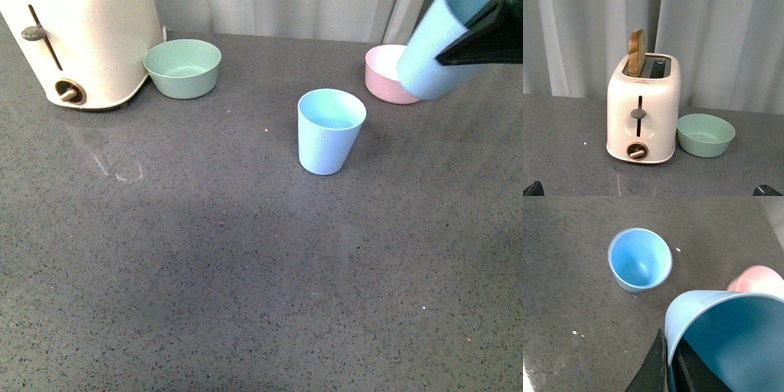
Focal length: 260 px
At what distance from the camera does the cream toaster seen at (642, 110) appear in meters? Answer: 0.423 m or so.
